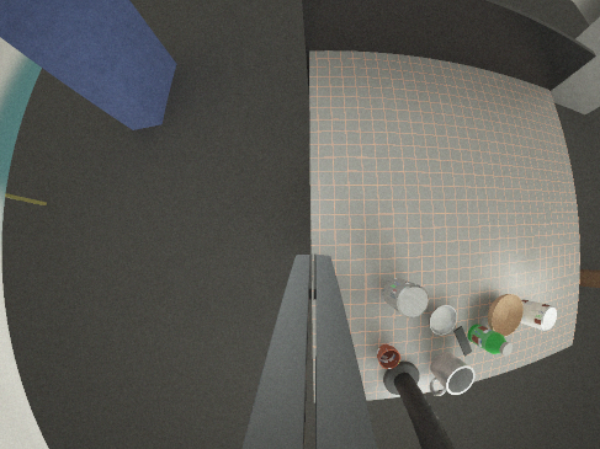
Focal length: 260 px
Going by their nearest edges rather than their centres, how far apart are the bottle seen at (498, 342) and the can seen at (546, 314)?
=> around 4.4 inches
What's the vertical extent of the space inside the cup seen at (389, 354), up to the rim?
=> around 1.8 inches
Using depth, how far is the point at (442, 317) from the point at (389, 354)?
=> around 6.1 inches
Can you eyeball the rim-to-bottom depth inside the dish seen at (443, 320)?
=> around 0.7 inches
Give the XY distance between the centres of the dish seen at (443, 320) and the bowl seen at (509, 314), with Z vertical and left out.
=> around 7.3 inches
